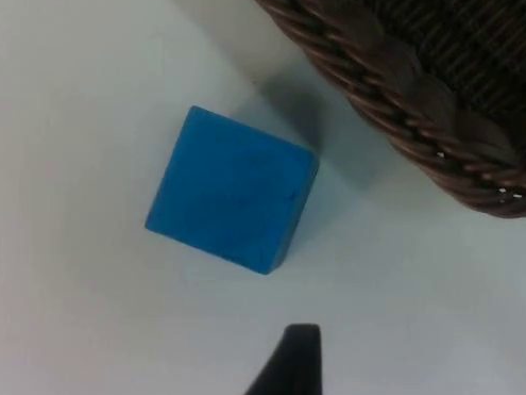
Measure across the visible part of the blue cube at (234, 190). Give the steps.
Real span: about 4.8 cm
Edges: (210, 252), (258, 129)
Span in pixels = sqrt((258 - 210)^2 + (252 - 129)^2) = 132 px
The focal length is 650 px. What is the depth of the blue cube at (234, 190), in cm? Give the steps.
Distance from the camera = focal length * real span / span in pixels = 650 * 4.8 / 132 = 23.6 cm
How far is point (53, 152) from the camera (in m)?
0.291
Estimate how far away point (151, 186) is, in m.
0.288
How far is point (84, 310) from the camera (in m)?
0.287
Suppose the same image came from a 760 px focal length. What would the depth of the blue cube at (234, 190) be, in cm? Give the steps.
Distance from the camera = focal length * real span / span in pixels = 760 * 4.8 / 132 = 27.6 cm
